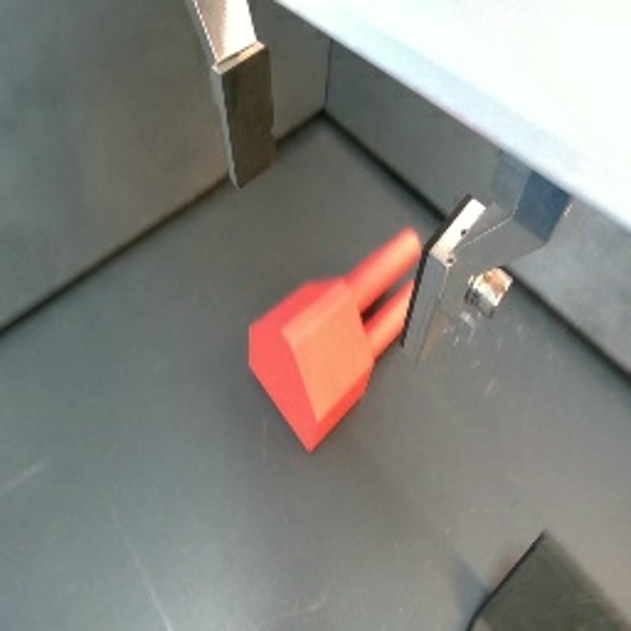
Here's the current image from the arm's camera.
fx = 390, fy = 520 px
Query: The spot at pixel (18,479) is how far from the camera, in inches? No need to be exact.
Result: 7 in.
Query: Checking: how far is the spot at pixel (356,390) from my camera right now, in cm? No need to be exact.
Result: 20 cm.
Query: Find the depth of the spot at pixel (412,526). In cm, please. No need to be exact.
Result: 19 cm.
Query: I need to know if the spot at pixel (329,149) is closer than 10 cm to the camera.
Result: No.
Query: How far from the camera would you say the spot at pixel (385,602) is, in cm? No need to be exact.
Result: 17 cm.
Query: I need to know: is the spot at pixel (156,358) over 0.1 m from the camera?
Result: Yes.
